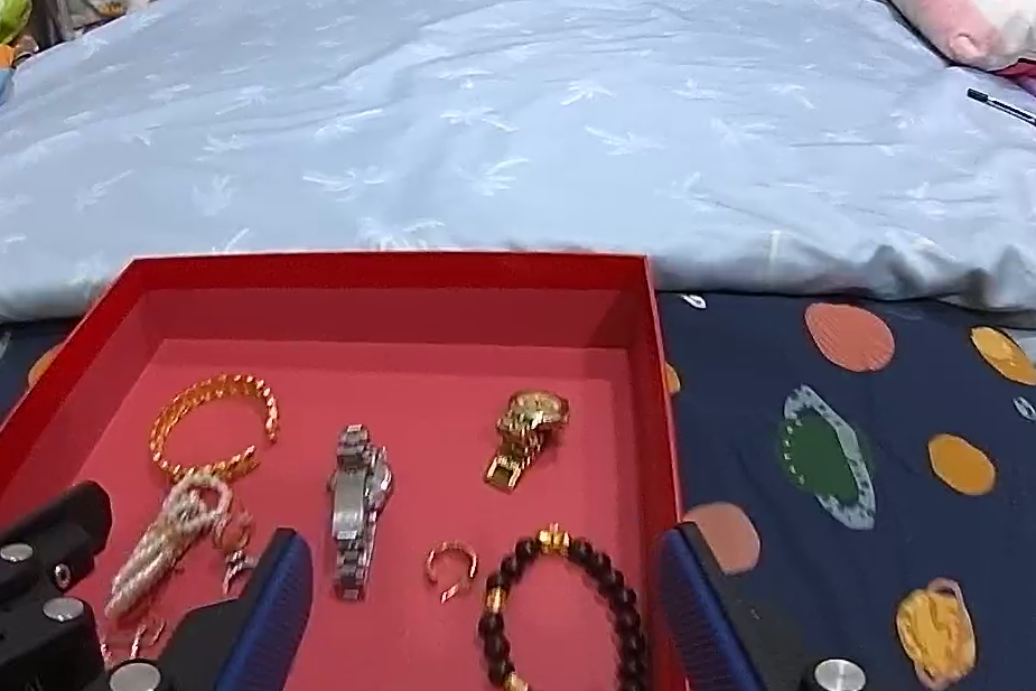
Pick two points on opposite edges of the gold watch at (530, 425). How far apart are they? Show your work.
Real span ≈ 4.2 cm
Edge pixels: (496, 488), (549, 391)
Apparent span = √((549 - 496)² + (488 - 391)²) = 111 px
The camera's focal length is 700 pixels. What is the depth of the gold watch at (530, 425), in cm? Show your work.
Distance = focal length × real span / apparent span = 700 × 4.2 / 111 = 26.5 cm
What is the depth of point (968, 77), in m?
0.58
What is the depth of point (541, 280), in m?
0.29
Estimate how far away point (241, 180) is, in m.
0.38
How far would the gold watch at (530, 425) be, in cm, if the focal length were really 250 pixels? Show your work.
Distance = focal length × real span / apparent span = 250 × 4.2 / 111 = 9.5 cm
